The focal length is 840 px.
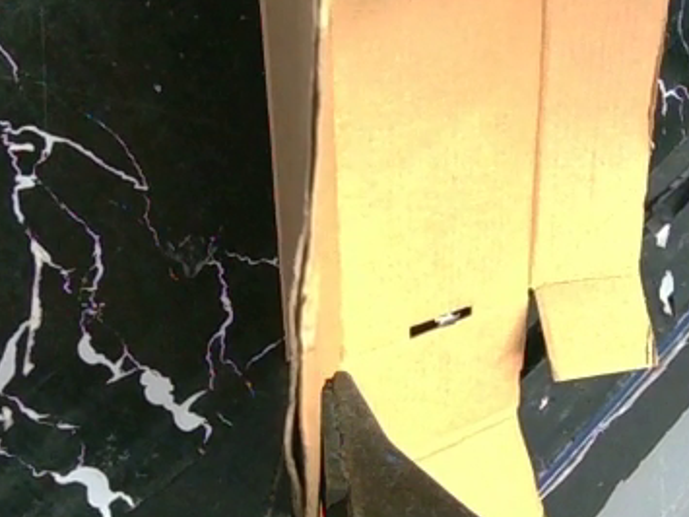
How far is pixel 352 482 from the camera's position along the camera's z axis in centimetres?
9.0

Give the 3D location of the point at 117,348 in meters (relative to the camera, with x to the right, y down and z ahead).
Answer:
(-0.064, 0.025, 0.234)

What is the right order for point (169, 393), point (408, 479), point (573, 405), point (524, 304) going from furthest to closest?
point (573, 405), point (524, 304), point (169, 393), point (408, 479)

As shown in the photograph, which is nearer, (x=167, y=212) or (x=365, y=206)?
(x=167, y=212)

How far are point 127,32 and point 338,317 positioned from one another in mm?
114

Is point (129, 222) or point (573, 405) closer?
point (129, 222)

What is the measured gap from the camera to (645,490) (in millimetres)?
459

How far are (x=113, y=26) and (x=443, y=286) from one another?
14.8cm

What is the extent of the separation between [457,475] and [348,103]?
0.518 feet

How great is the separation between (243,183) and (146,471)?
0.09 metres

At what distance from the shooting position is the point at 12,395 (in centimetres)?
21.9

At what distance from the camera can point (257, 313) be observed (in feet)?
0.86

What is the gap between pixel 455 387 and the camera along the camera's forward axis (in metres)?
0.32

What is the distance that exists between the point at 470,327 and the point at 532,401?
0.258 ft

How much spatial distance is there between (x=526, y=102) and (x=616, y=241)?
0.250ft

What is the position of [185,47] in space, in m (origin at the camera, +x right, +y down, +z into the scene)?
(-0.042, -0.055, 0.220)

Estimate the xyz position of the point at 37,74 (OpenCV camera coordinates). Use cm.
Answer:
(-7.3, -4.4, 19.9)

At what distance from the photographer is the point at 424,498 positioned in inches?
3.38

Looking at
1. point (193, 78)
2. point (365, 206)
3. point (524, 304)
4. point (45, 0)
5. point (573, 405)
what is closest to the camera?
point (45, 0)

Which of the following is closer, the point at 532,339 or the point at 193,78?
the point at 193,78

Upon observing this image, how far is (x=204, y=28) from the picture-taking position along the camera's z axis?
0.727ft

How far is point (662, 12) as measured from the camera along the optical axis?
31.9 centimetres

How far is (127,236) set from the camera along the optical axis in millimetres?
226
